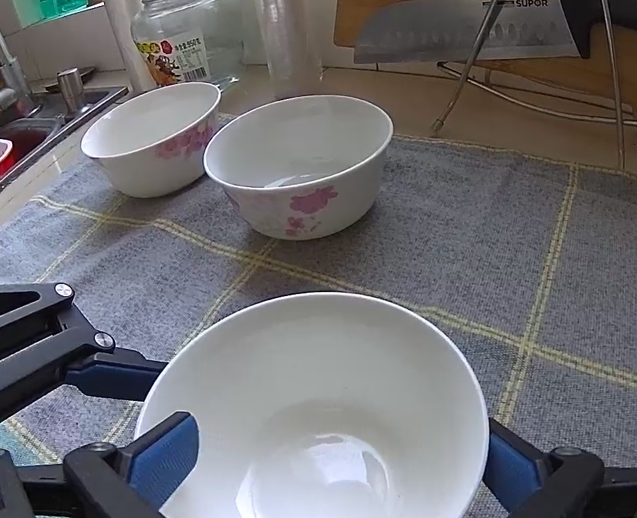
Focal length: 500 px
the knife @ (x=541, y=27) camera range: 28.0 cm
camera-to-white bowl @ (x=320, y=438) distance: 15.9 cm
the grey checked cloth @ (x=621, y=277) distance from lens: 22.9 cm
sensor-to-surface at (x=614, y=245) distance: 24.7 cm
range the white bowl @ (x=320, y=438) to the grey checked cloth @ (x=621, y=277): 18.3 cm
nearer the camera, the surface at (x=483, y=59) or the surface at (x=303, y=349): the surface at (x=303, y=349)
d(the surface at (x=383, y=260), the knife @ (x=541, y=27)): 19.3 cm
